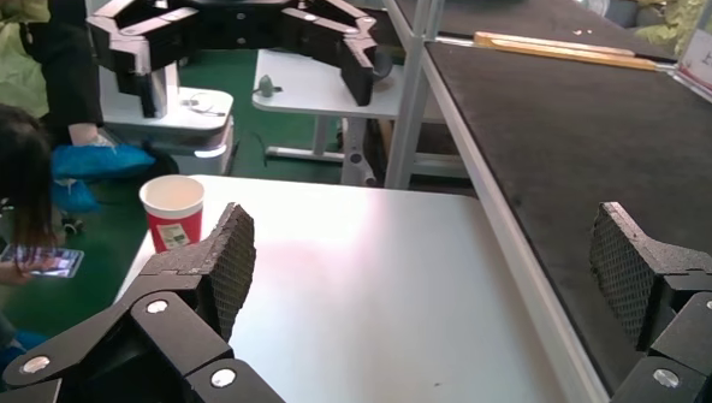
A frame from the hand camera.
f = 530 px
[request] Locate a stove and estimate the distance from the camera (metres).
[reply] stove not found
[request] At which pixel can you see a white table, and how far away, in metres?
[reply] (403,290), 0.83 m
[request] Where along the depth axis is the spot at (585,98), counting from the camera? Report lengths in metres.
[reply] around 0.99 m
